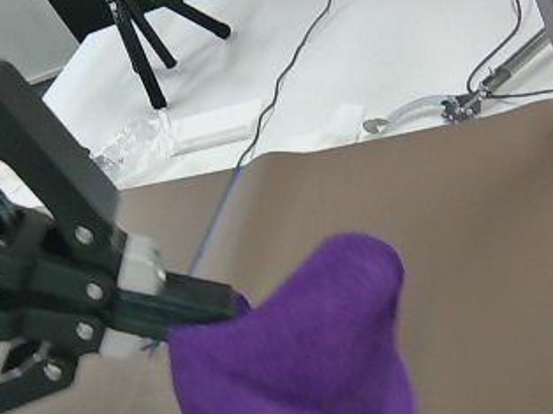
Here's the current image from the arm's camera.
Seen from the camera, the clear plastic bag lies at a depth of 123.2 centimeters.
